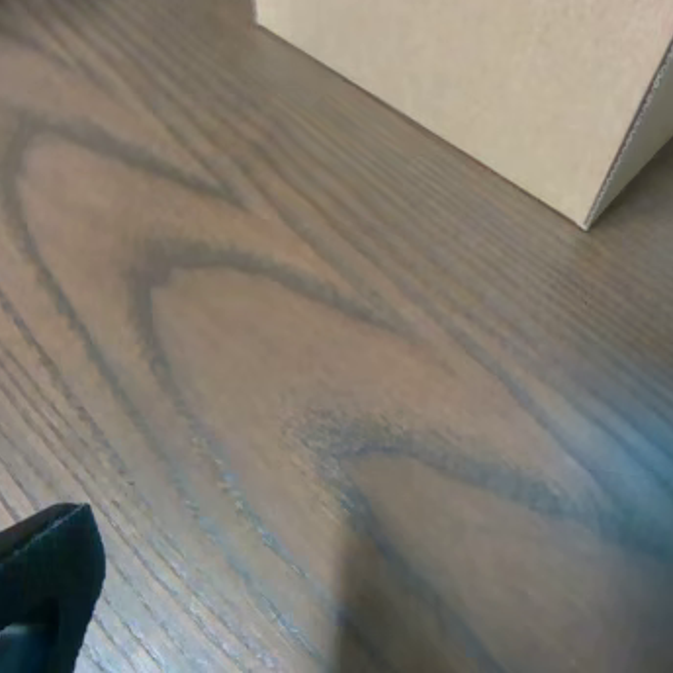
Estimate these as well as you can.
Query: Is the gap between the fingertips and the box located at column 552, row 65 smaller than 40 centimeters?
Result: Yes.
